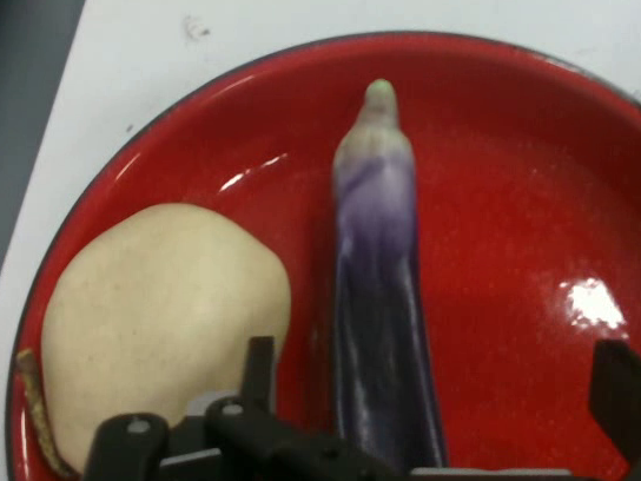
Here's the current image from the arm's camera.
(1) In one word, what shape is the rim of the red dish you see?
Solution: Round
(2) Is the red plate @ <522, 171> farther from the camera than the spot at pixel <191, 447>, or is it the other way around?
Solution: the red plate @ <522, 171>
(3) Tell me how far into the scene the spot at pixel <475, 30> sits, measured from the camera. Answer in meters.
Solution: ~0.301 m
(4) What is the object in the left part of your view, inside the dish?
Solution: A pale, rounded, beige object
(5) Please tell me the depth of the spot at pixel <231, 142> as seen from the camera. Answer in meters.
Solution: ~0.281 m
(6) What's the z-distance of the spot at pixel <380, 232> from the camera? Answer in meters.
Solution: ~0.239 m
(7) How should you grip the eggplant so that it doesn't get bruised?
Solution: Gently, around its middle
